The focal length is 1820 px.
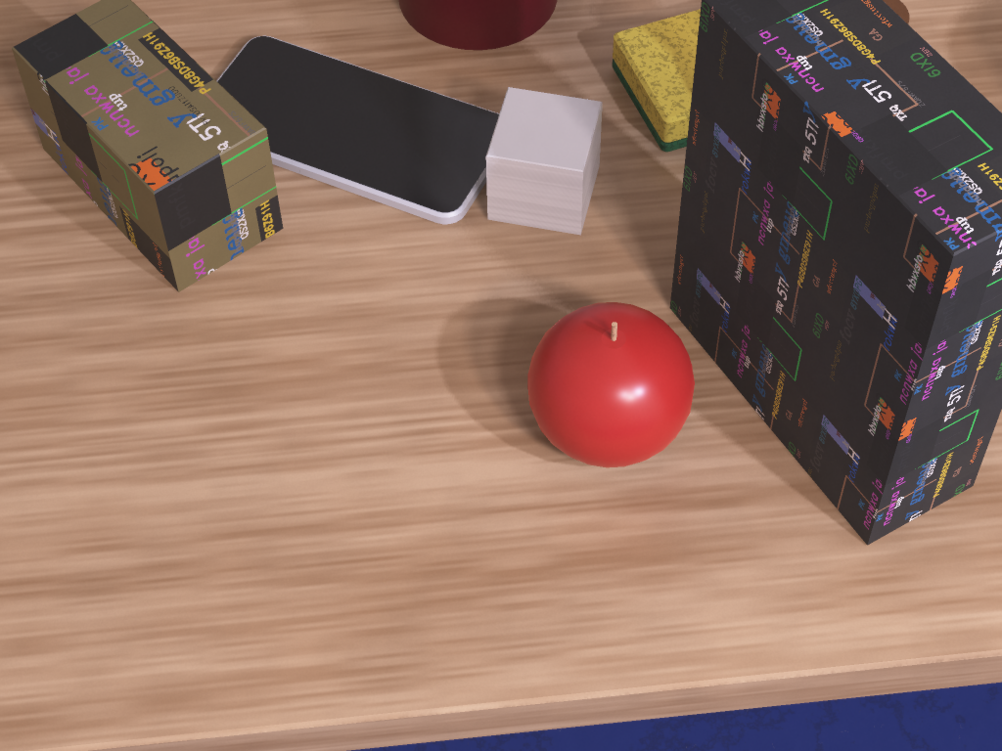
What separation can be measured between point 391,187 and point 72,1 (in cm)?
23.3

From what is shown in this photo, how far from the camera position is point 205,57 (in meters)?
0.98

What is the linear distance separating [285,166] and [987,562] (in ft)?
1.30

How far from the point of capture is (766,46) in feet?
2.27

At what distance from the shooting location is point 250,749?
2.491ft

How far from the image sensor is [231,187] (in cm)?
85.5

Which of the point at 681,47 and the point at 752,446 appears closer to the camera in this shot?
the point at 752,446

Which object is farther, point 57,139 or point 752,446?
point 57,139

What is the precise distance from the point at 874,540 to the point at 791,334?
0.10m

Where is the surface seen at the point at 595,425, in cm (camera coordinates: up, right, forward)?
(-2.1, 4.0, 77.3)

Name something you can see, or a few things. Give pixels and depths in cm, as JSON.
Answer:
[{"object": "box", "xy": [151, 139], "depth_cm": 84.1}]

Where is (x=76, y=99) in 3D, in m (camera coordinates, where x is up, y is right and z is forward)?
(0.130, -0.200, 0.857)

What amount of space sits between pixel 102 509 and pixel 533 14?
1.177 ft

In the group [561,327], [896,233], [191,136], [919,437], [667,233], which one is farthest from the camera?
[667,233]

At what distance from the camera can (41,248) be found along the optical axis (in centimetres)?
89.8

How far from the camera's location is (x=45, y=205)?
915 millimetres

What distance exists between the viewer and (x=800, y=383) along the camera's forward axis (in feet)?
2.56

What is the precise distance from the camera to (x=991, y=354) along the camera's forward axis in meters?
0.71
